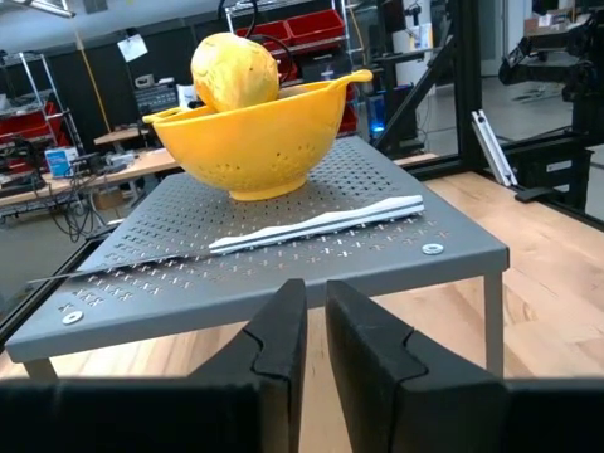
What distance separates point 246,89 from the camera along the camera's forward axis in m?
0.253

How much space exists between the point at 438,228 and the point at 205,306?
4.67 inches

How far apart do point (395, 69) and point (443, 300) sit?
3858 millimetres

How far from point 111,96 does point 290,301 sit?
5.141m

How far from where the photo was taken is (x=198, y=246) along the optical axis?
244mm

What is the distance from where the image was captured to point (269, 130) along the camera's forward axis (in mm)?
254

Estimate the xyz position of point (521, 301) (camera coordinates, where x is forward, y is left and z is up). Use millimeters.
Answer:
(389, -204, -70)

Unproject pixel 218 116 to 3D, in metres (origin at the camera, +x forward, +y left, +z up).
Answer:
(0.244, 0.051, 0.066)

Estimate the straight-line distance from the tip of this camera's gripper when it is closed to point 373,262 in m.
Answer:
0.082

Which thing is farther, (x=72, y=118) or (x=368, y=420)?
(x=72, y=118)

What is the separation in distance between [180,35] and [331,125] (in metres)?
4.850

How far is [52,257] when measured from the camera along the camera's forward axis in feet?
10.328

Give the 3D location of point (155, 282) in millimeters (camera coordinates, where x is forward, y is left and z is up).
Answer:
(208, 76, -29)

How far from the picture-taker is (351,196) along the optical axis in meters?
0.273

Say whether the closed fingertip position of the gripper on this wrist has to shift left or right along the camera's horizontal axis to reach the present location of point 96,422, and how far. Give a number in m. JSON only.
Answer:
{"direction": "left", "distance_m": 0.022}

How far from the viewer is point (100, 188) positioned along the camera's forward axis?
198.3 centimetres

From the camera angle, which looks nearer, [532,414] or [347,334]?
[532,414]

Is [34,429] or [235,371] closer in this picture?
[34,429]

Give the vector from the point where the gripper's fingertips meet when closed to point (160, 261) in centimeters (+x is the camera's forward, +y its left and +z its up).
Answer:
(12.1, 8.6, 0.0)

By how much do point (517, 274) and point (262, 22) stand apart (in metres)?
4.653

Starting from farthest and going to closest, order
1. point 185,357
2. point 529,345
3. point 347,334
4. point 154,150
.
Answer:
point 154,150 → point 185,357 → point 529,345 → point 347,334

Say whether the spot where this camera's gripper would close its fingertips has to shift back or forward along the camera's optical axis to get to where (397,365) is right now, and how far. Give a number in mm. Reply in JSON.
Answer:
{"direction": "back", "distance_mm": 46}

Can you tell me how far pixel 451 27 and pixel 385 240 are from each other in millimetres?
616

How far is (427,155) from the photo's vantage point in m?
0.896

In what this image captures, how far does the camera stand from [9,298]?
258.3 cm

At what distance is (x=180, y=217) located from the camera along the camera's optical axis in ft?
1.008

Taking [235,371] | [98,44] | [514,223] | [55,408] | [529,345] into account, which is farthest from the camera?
[98,44]
